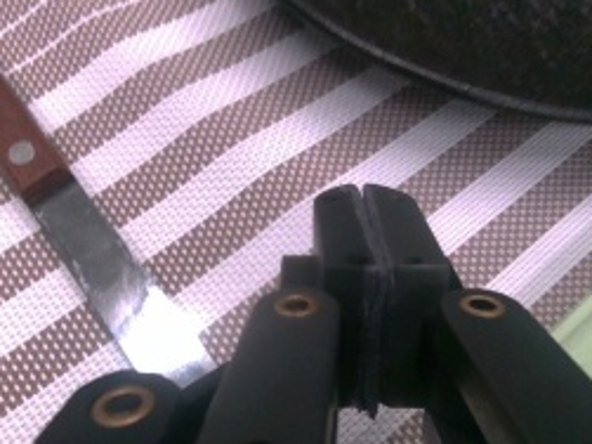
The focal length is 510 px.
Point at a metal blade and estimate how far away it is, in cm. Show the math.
Pixel: (156, 331)
Opposite edges: (95, 311), (143, 269)
Span in pixels = √((143 - 95)² + (311 - 269)²) = 64 px
Real span ≈ 1.4 cm
Depth = focal length × real span / span in pixels = 510 × 1.4 / 64 = 11.2 cm
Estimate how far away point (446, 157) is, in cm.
13.9
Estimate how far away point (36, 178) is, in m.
0.119
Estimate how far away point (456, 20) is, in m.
0.135
